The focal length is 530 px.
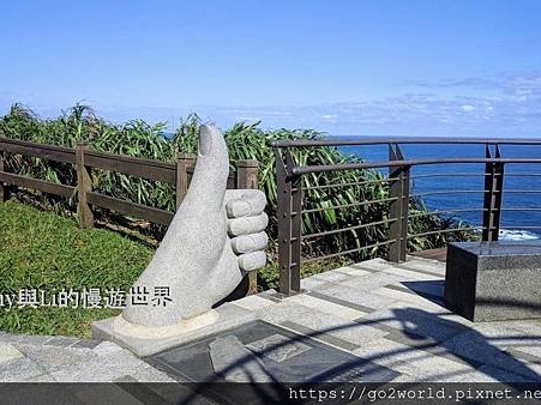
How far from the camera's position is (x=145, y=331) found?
297 centimetres

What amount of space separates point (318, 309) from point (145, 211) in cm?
239

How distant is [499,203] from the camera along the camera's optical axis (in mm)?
4831

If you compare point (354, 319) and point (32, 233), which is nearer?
point (354, 319)

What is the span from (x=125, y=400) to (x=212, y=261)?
1.08 metres

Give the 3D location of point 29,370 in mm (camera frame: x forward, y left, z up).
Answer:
(2540, 1164, -814)

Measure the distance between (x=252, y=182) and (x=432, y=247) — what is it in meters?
3.65

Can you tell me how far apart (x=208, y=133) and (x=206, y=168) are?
208 mm

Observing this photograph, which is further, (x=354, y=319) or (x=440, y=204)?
(x=440, y=204)

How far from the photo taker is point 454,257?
11.7 feet

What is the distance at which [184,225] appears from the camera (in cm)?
310

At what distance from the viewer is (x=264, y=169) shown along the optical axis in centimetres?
579

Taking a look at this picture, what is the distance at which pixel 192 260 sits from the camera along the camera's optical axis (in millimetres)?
3092

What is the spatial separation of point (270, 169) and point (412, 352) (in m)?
3.23

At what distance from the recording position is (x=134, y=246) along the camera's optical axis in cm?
560

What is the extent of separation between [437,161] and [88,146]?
3.85 metres

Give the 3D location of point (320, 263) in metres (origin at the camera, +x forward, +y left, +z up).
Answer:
(5.82, -0.55, -0.66)

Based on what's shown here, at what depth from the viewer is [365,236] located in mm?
5977

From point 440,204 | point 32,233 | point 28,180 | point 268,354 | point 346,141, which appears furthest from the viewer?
point 440,204

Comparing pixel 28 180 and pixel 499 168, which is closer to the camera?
pixel 499 168

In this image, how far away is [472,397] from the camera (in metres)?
2.39

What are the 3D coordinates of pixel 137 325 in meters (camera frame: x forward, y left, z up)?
(3.03, 0.76, -0.70)

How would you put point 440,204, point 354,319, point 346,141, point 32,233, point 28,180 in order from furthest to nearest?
point 440,204 → point 28,180 → point 32,233 → point 346,141 → point 354,319
